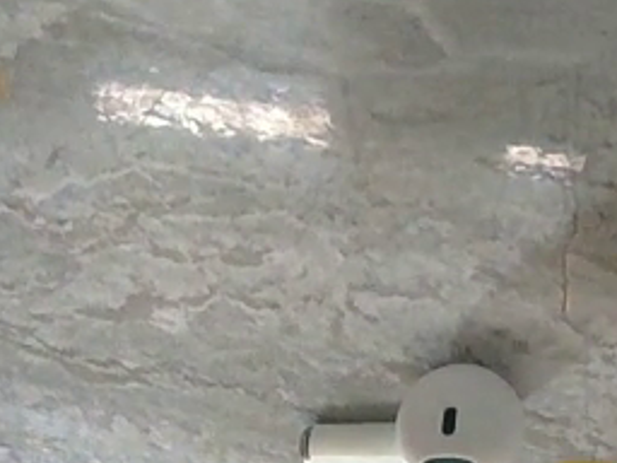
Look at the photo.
(1) What's the depth to the spot at pixel (601,329), in metres? Just the number.
Solution: 0.113
(2) What's the depth to the spot at pixel (297,459), in metres? Just the number.
Solution: 0.140
(3) What's the depth to the spot at pixel (374,367), in metres? Just the number.
Solution: 0.126
